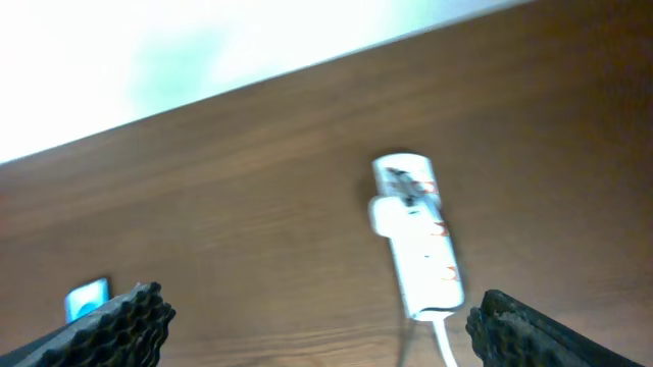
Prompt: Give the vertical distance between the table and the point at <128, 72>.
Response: ~10.8 centimeters

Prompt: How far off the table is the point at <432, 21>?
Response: ~1.7 centimeters

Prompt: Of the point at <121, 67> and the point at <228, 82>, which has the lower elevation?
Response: the point at <228, 82>

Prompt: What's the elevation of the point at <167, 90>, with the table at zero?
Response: ~4.9 centimeters

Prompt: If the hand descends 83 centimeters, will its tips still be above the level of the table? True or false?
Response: false

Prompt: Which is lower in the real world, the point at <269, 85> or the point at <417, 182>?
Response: the point at <269, 85>

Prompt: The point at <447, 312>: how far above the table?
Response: ~2.0 centimeters

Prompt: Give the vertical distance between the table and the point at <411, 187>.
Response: ~2.7 centimeters

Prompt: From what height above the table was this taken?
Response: ~45.7 centimeters

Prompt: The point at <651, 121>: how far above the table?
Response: ~0.0 centimeters

